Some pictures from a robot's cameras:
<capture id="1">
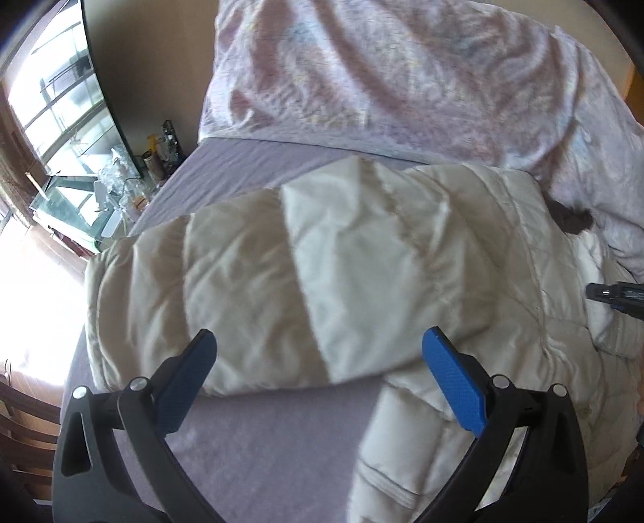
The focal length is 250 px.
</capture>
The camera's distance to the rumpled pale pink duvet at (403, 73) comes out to two hundred thirty-two millimetres.
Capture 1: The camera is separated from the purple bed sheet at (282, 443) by one hundred forty-one millimetres.
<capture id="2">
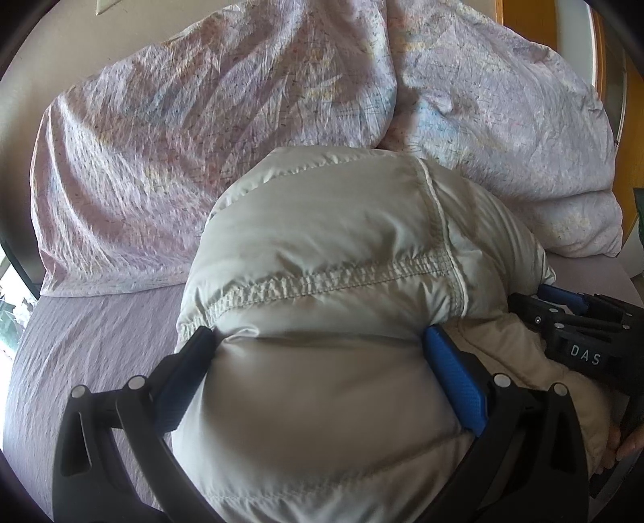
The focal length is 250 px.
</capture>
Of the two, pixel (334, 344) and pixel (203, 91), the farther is pixel (203, 91).
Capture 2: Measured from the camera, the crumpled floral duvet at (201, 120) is one hundred seventy-one millimetres away.
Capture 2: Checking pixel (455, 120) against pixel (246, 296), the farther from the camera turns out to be pixel (455, 120).
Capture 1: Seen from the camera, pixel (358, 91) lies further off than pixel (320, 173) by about thirty-six millimetres.
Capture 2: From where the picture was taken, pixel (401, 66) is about one hundred eighty-two millimetres away.
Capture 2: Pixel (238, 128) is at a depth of one hundred eighty-one millimetres.
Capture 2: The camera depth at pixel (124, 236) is two hundred six millimetres.
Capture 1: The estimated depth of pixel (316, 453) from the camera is one hundred thirty-nine millimetres.
